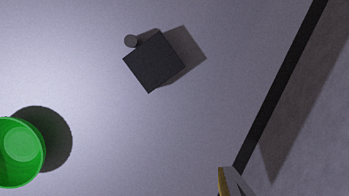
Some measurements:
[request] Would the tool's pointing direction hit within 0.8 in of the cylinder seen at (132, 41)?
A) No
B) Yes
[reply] A
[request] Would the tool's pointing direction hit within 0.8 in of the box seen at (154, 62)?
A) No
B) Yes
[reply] B
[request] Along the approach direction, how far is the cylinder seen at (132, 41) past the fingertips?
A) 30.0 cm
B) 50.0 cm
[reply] A
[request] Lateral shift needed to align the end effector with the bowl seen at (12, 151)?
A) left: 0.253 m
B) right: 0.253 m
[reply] A
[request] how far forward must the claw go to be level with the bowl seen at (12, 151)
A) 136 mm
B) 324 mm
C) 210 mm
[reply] B
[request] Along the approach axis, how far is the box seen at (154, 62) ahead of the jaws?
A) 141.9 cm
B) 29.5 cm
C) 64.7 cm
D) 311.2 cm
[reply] B
